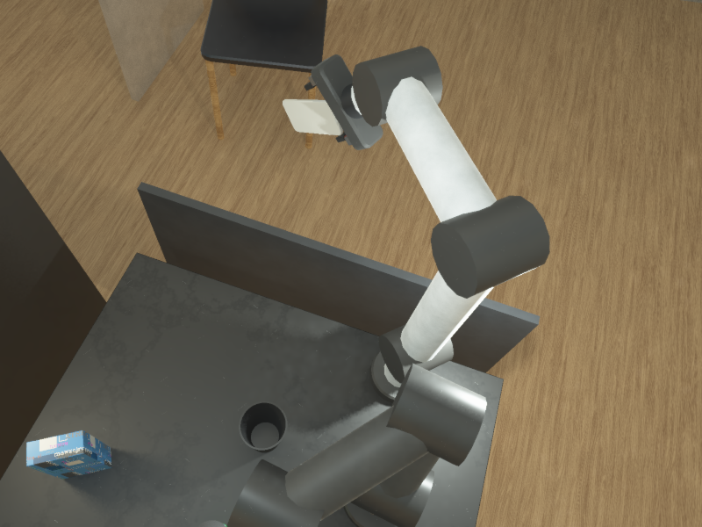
the cup at pixel x=262, y=426 depth from viewpoint: 111.2 cm.
depth reading for point x=195, y=131: 239.7 cm.
measured distance the phone at pixel x=311, y=117 to the box at pixel x=68, y=455: 72.3 cm.
